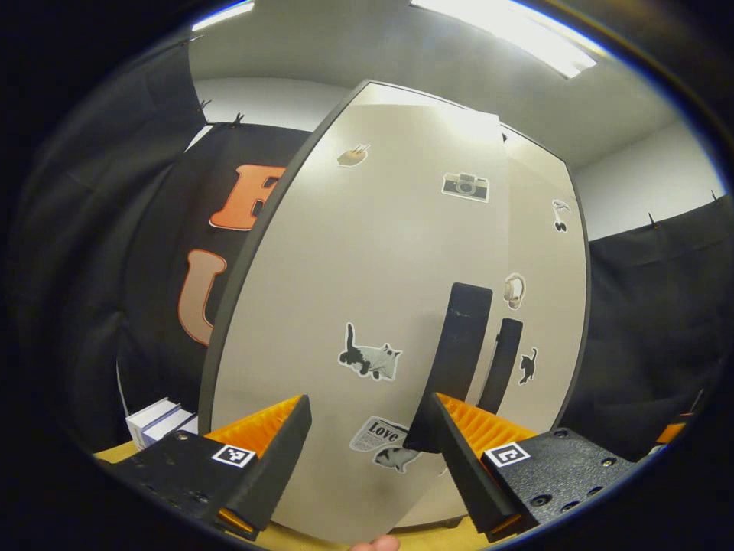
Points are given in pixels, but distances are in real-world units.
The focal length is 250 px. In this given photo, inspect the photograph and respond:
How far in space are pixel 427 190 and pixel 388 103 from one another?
0.873 ft

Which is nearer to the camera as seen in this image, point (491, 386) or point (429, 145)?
point (491, 386)

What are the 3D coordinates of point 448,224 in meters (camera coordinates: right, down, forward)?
(0.096, -0.069, 0.272)

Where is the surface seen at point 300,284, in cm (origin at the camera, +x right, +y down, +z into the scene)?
(-6.8, 1.0, 24.6)

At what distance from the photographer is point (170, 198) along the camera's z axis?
0.666 metres

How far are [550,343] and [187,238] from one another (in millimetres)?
1017

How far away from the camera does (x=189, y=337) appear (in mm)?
621

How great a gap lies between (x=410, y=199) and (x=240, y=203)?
27.86 inches

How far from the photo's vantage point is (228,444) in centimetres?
7.0

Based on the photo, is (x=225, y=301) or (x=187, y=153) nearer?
(x=225, y=301)

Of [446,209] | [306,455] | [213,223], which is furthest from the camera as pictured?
[213,223]

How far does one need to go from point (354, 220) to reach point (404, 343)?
16.3cm

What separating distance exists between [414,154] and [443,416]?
350 millimetres

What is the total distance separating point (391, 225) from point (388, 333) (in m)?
0.134

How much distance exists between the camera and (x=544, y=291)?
29.2 cm

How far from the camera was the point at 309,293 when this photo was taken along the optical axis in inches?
9.62

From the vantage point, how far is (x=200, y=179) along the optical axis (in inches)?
29.38

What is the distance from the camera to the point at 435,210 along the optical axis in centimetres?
27.8

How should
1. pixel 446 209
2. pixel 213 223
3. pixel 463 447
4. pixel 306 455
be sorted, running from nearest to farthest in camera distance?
1. pixel 463 447
2. pixel 306 455
3. pixel 446 209
4. pixel 213 223

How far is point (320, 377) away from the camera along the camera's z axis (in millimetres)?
220

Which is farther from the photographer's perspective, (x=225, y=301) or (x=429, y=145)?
(x=429, y=145)

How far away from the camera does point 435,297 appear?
9.73 inches

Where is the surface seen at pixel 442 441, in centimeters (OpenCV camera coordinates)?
(4.0, 10.1, 9.9)
